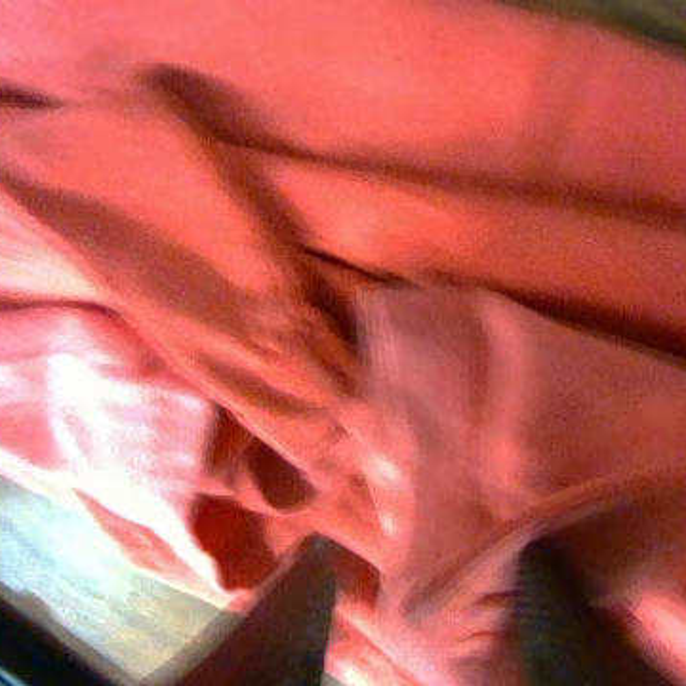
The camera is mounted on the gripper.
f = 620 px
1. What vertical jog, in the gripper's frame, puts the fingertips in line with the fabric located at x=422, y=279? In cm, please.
3.0 centimetres up
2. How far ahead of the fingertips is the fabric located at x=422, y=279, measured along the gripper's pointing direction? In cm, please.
5.0 centimetres
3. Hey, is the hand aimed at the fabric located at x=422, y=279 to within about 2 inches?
yep
